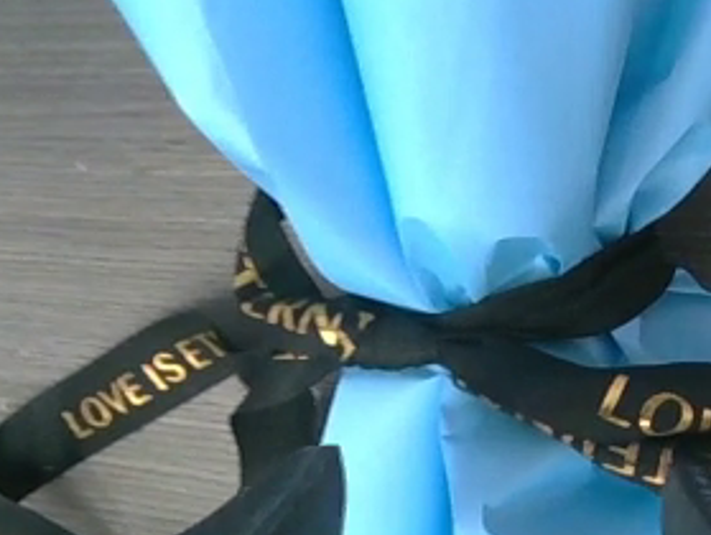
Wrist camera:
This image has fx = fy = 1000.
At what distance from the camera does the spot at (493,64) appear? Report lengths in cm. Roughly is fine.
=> About 17 centimeters.
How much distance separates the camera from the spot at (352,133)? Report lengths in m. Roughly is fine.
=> That's 0.19 meters.
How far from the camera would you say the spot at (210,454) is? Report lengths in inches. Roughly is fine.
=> Looks like 12 inches.
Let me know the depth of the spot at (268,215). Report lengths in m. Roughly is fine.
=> Maybe 0.23 meters.
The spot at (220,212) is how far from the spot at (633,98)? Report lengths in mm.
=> ~137 millimeters
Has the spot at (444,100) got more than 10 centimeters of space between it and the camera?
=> Yes
